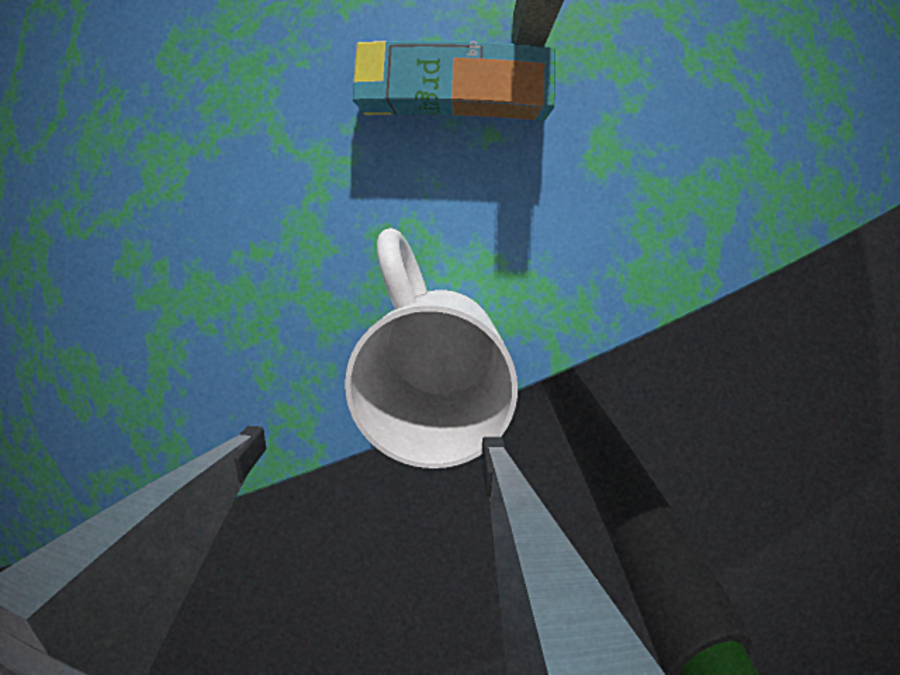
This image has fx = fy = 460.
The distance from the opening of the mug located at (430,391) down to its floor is 0.07 m.
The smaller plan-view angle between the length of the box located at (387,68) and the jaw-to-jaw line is 1 deg.
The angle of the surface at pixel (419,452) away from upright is 2 deg.
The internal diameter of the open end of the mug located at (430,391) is 0.07 m.
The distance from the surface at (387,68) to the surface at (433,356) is 0.16 m.
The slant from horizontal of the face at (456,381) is 0 deg.
